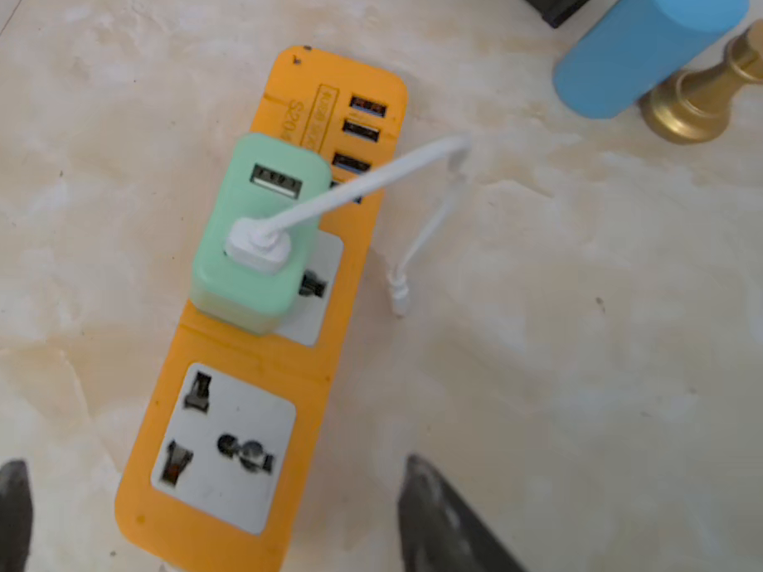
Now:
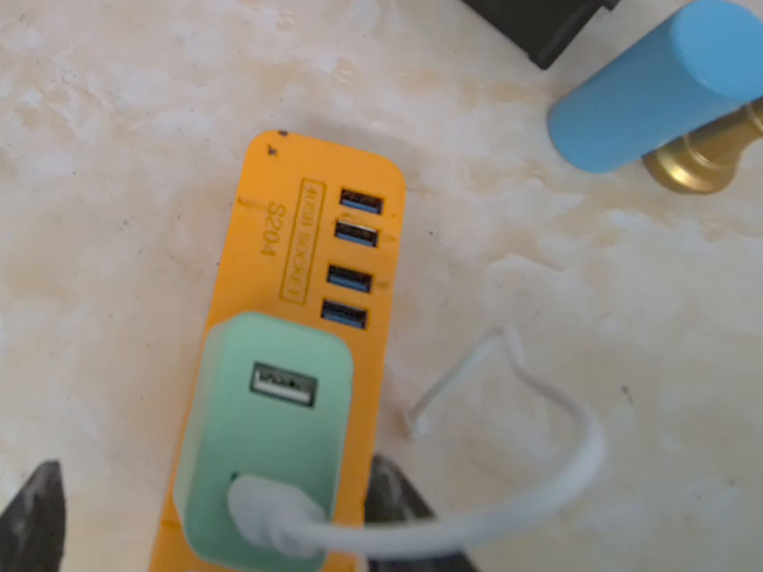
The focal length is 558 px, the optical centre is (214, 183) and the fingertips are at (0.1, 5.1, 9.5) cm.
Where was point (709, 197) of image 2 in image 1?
[701, 146]
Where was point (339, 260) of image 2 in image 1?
[344, 149]
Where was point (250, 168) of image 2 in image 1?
[276, 72]
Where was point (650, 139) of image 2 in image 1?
[641, 85]
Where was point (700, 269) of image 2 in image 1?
[684, 209]
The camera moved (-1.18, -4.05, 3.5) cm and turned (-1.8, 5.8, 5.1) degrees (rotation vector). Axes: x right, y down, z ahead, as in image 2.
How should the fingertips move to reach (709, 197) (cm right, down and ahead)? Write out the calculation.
In image 1: (701, 146)
Lens distortion: small
Without the rotation = (701, 146) rotated by (1.8, -5.8, -5.1) degrees = (605, 94)
Disparity in x = 605 - 709 = -104 px
Pixels from centre = 605 - 214 = 391 px
Depth = (focal length * move right - pixels from centre * move ahead) / disparity = (558 * (-1.18) - 391 * 3.5) / (-104) = (-658.44 - 1368.5) / (-104) = -2026.94 / (-104) = 19.5 cm
Right of the camera = (x - centre x) * depth / focal length = (709 - 214) * 19.5 / 558 = 17.3 cm
Down from the camera = (y - centre y) * depth / focal length = (197 - 183) * 19.5 / 558 = 0.5 cm
From the fingertips = (right, down, depth) - fingertips = (17.3, 0.5, 19.5) - (0.1, 5.1, 9.5) = (17.2, -4.6, 10.0) cm
Would the fingertips close on that exact spot? no
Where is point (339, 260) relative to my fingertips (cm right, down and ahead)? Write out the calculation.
In image 1: (344, 149)
Lens distortion: small
Without the rotation = (344, 149) rotated by (1.8, -5.8, -5.1) degrees = (282, 123)
Disparity in y = 123 - 260 = -137 px
Pixels from centre = 123 - 183 = -60 px
Depth = (focal length * move down - pixels from centre * move ahead) / disparity = (558 * (-4.05) - (-60) * 3.5) / (-137) = (-2259.9 - (-210)) / (-137) = -2049.9 / (-137) = 15.0 cm
Right of the camera ~ 3.4 cm
Down from the camera ~ 1.9 cm
From the fingertips = (right, down, depth) - fingertips = (3.4, 1.9, 15.0) - (0.1, 5.1, 9.5) = (3.3, -3.2, 5.5) cm
Would the fingertips close on that exact spot? no
